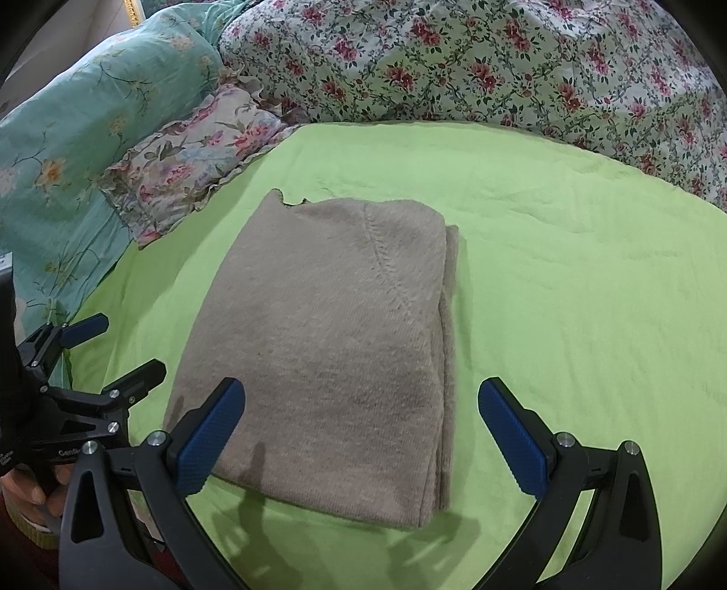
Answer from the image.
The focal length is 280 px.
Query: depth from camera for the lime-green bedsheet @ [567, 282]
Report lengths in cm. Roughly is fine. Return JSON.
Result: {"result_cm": 22}
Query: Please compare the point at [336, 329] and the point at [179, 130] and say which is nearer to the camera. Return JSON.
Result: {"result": "point at [336, 329]"}
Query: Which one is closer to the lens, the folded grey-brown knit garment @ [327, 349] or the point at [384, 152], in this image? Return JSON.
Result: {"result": "folded grey-brown knit garment @ [327, 349]"}
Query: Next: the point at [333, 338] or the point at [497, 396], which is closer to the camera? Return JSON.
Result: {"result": "point at [497, 396]"}
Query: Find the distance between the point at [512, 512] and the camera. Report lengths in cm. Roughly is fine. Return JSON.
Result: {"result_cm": 12}
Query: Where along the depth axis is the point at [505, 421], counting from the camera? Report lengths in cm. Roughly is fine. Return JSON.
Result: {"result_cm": 8}
